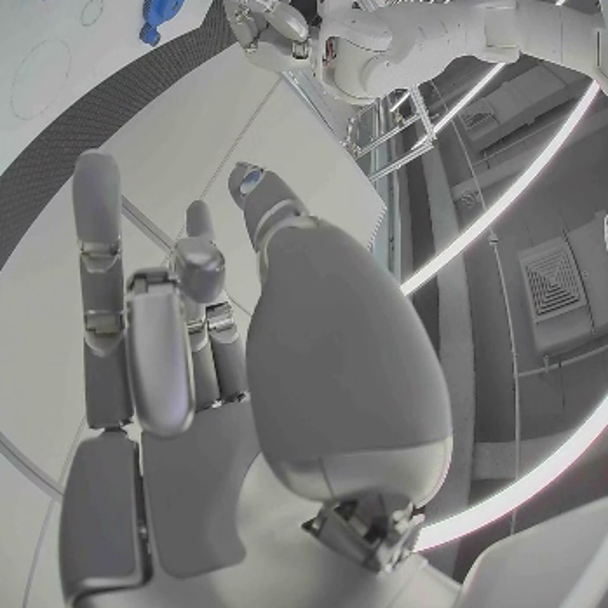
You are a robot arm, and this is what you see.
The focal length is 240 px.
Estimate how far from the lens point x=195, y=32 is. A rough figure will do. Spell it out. twenty-eight centimetres
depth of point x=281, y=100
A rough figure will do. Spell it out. one hundred twenty-six centimetres
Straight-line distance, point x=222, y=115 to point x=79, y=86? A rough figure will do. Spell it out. one hundred twenty-nine centimetres
